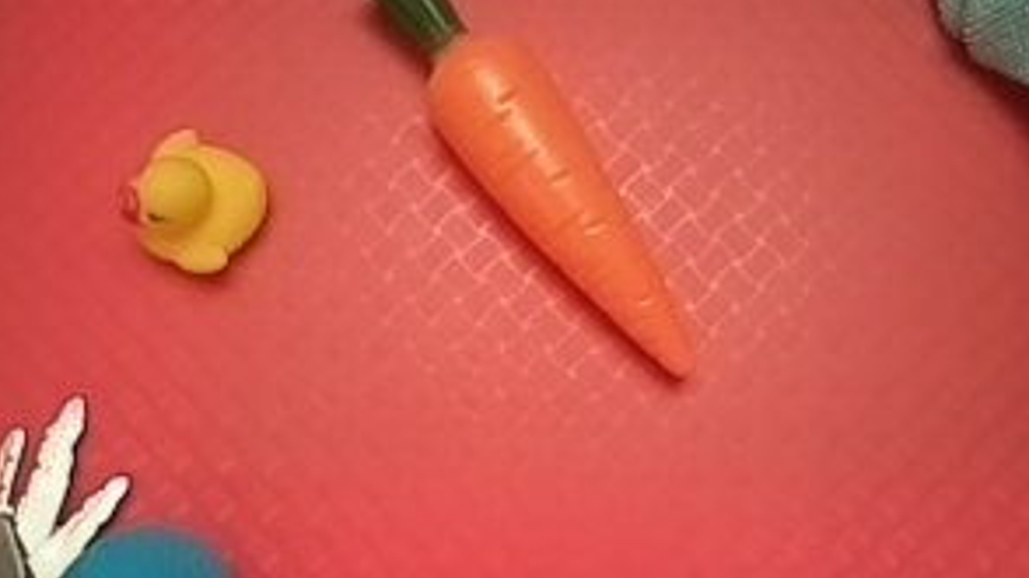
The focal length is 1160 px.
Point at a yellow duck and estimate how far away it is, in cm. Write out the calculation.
Location: (197, 197)
Opposite edges: (152, 254), (235, 155)
Size in the image = √((235 − 152)² + (254 − 155)²) = 129 px
Real size ≈ 3.2 cm
Distance from the camera = focal length × real size / size in the image = 1160 × 3.2 / 129 = 28.8 cm
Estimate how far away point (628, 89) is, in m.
0.299
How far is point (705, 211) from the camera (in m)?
0.296
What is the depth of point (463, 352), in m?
0.293
